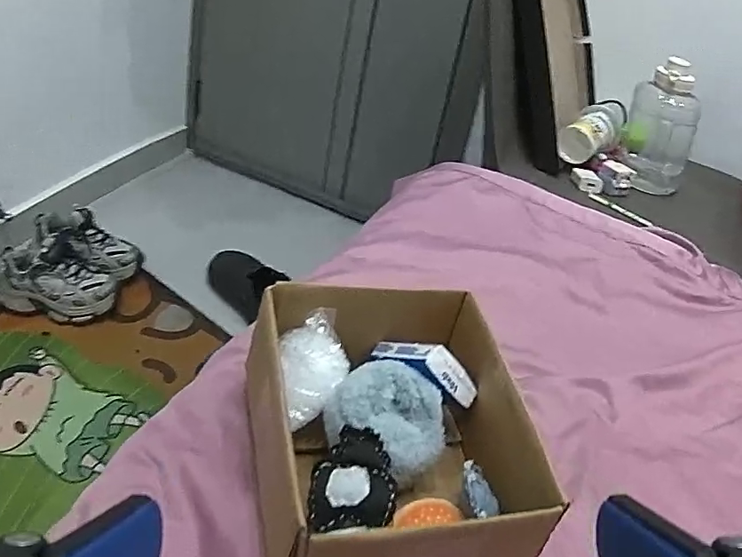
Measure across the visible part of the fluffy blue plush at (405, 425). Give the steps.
Physical size ~ 8.4 cm
Edge pixels: (337, 387), (445, 448)
Size in pixels = sqrt((445 - 337)**2 + (448 - 387)**2) = 124 px
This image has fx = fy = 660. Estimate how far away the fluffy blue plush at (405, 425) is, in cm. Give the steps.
Distance = focal length * physical size / size in pixels = 660 * 8.4 / 124 = 44.7 cm
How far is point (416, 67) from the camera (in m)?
1.388
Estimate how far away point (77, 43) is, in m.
1.265
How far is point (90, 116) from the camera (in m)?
1.410
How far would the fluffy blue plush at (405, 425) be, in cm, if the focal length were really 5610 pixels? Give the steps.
Distance = focal length * physical size / size in pixels = 5610 * 8.4 / 124 = 380.0 cm
